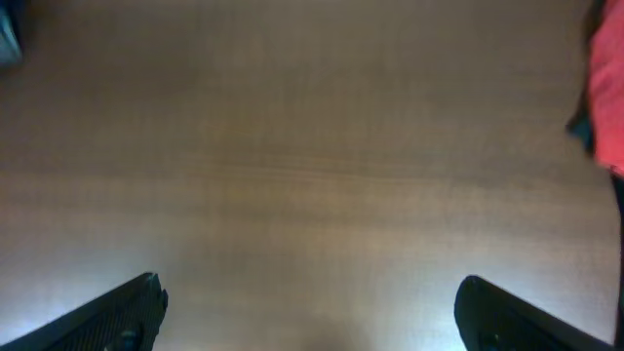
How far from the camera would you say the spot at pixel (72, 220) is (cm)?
46.9
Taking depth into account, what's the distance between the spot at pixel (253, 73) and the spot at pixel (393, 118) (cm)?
21.2
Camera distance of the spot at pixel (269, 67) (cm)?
46.3
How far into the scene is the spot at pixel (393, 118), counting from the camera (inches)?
17.1
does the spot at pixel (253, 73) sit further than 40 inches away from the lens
no
